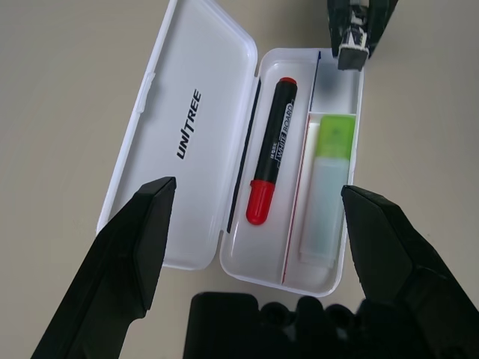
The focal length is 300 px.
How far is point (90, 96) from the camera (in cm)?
31.8
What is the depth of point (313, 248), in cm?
21.2
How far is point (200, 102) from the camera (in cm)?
22.5
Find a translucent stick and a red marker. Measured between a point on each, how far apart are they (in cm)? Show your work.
Translucent stick: at (318, 218), depth ≈ 21.6 cm
Red marker: at (273, 153), depth ≈ 23.2 cm
Gap in the image plane ≈ 5.8 cm
Depth gap = 23.2 - 21.6 = 1.6 cm
Distance = sqrt(gap in the image plane^2 + depth gap^2) = sqrt(5.8^2 + 1.6^2) = 6.0 cm
